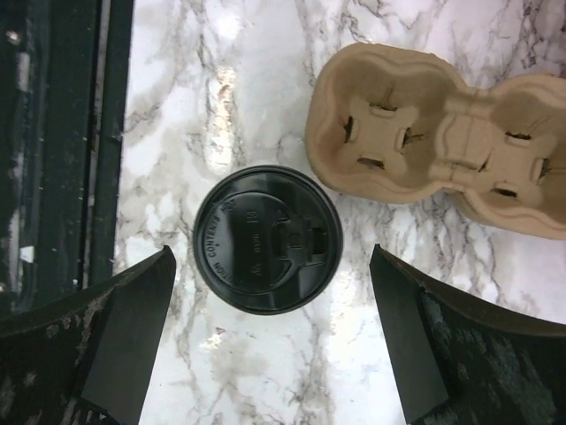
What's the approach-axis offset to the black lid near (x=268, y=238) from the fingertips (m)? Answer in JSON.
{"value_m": 0.037}
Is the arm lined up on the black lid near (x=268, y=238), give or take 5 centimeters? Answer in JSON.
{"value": true}
